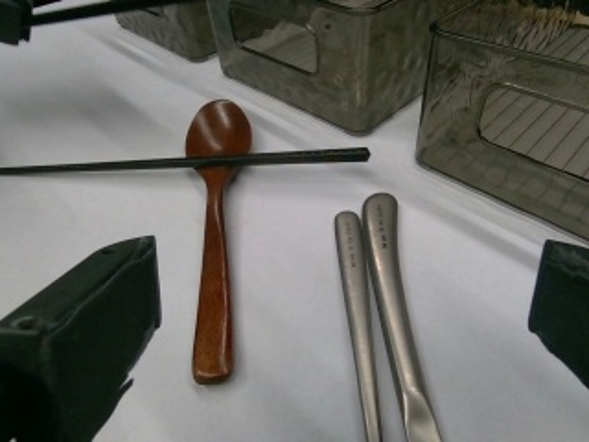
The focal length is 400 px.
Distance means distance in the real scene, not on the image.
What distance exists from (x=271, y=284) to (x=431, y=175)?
0.11 m

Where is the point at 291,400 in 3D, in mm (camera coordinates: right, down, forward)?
(-1, 66, 147)

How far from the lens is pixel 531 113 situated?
0.25 m

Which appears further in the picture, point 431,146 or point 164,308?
point 431,146

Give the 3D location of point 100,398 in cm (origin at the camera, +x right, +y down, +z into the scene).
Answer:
(-3.3, 3.0, 6.8)

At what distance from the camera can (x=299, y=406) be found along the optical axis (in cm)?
14.5

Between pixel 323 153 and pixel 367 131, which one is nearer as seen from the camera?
pixel 323 153

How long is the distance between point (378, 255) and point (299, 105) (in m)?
0.14

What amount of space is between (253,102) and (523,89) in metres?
0.18

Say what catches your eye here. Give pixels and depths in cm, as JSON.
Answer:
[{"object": "brown wooden spoon", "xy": [214, 240], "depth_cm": 19.4}]

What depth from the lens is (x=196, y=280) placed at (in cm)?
18.9

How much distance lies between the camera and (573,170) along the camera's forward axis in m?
0.21

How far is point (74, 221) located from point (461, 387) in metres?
0.21

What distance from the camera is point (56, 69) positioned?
1.214ft

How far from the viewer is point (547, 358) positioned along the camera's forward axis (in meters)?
0.15

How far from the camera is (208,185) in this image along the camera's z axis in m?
0.22

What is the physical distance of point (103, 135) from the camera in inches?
11.20

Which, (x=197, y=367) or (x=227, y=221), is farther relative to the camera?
(x=227, y=221)
